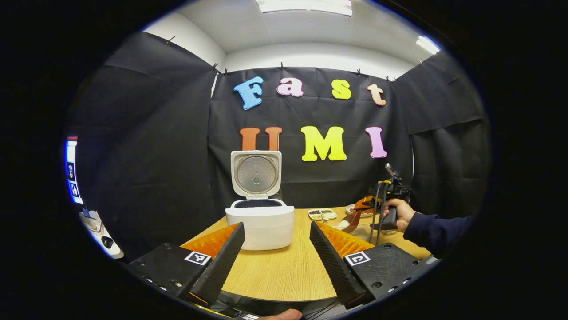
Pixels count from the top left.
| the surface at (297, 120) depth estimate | 100.8 cm |
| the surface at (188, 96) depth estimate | 73.5 cm |
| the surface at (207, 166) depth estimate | 94.6 cm |
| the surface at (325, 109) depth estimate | 100.1 cm |
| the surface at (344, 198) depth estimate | 94.6 cm |
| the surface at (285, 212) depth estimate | 39.6 cm |
